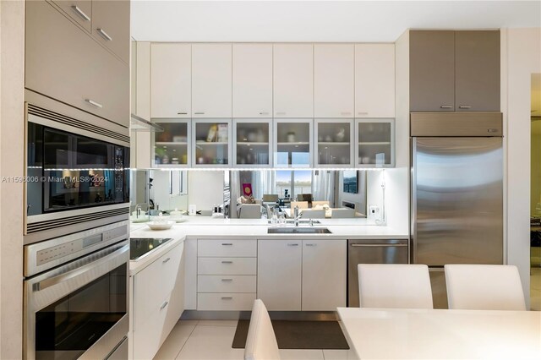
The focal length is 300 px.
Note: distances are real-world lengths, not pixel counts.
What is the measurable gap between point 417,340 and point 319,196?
7.65ft

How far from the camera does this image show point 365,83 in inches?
121

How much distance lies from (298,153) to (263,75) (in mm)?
878

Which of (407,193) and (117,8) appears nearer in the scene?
(117,8)

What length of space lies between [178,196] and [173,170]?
0.35 metres

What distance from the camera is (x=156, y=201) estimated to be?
132 inches

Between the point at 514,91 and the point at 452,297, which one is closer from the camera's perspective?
the point at 452,297

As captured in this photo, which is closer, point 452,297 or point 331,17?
point 452,297

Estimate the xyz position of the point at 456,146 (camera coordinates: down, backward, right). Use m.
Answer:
(-0.30, -2.73, 1.70)

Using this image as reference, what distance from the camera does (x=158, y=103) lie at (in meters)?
3.07

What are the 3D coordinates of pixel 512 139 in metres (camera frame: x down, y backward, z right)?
(-0.38, -2.79, 2.26)

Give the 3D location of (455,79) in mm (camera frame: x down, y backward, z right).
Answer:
(-951, -2816, 1739)

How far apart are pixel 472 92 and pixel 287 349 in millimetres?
2843

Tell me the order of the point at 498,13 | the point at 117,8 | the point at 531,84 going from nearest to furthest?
the point at 117,8, the point at 498,13, the point at 531,84

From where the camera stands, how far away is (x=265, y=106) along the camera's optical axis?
3084 millimetres

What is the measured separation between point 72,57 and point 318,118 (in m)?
2.29

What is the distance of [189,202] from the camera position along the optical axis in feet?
11.6

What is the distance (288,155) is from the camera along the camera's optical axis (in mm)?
3129

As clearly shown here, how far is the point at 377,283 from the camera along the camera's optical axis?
5.62ft

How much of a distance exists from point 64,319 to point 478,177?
318 cm

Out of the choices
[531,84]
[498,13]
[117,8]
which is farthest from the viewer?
[531,84]

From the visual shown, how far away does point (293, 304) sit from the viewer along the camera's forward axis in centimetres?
279

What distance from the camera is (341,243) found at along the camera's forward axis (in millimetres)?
2799
